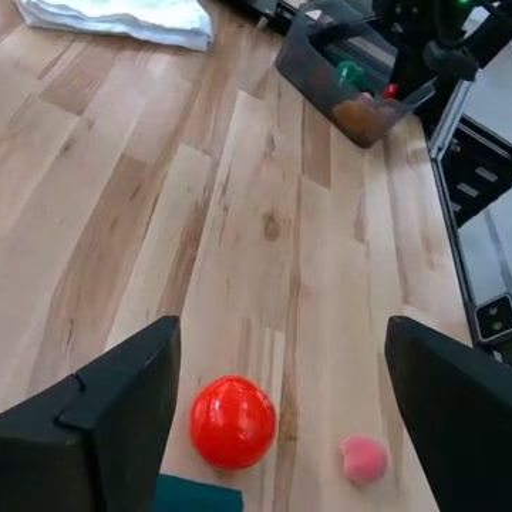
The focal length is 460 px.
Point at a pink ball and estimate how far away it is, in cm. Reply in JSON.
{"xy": [366, 460], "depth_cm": 33.7}
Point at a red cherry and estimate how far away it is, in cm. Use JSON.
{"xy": [233, 411], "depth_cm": 28.6}
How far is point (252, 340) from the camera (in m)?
0.378
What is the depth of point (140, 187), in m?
0.406
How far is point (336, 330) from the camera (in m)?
0.432
